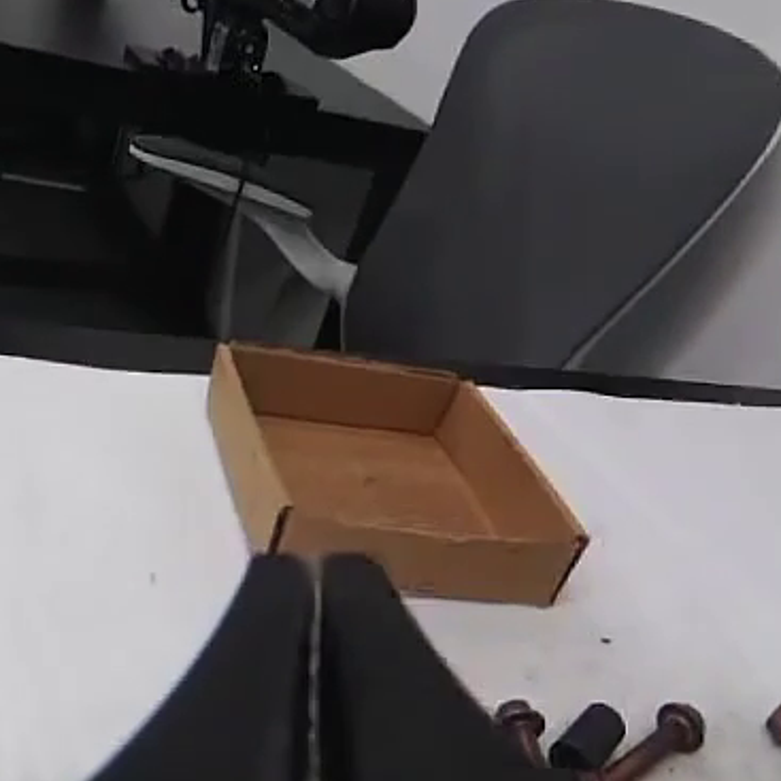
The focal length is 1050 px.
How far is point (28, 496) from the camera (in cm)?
44.4
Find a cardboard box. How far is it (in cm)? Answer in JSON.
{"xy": [390, 462], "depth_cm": 56.7}
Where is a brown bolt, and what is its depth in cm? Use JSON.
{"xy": [677, 733], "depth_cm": 41.7}
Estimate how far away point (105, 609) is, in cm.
39.5
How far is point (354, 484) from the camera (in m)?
0.53
